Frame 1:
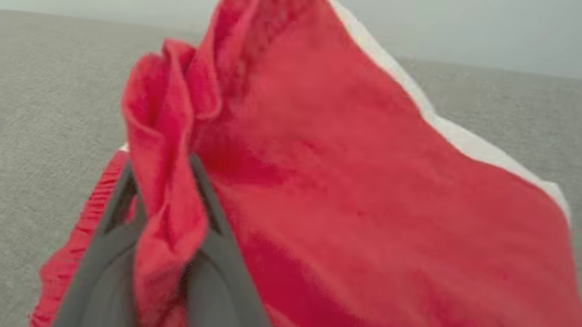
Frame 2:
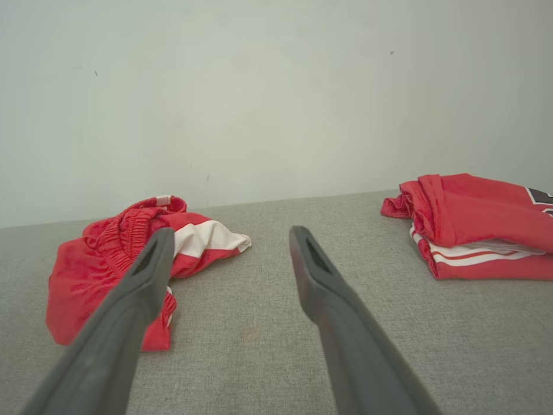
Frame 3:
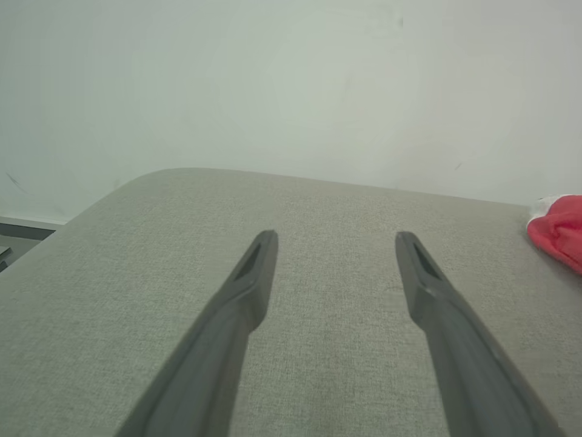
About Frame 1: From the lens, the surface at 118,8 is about 57.9 cm away.
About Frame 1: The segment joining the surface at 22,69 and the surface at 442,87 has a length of 32.9 cm.
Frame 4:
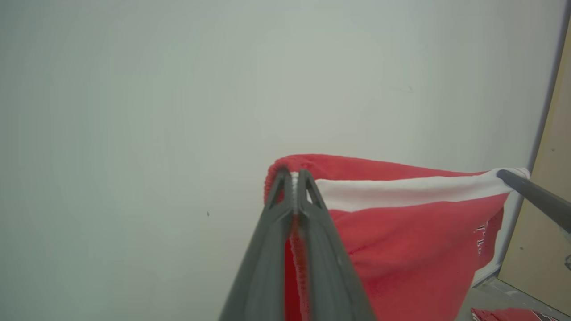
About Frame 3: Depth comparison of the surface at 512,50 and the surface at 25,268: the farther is the surface at 512,50.
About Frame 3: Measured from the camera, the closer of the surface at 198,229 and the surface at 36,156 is the surface at 198,229.
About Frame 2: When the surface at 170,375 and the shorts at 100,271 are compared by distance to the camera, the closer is the surface at 170,375.
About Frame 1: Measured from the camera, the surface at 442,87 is 29.5 cm away.
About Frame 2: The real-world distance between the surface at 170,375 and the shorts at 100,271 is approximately 10.7 cm.
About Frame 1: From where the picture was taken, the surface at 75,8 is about 59.9 cm away.
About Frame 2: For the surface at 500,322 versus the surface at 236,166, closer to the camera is the surface at 500,322.
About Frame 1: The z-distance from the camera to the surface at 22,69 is 35.7 cm.
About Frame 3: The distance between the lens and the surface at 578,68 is 48.1 cm.
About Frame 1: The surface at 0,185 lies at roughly 24.3 cm from the camera.
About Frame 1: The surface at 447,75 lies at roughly 30.6 cm from the camera.
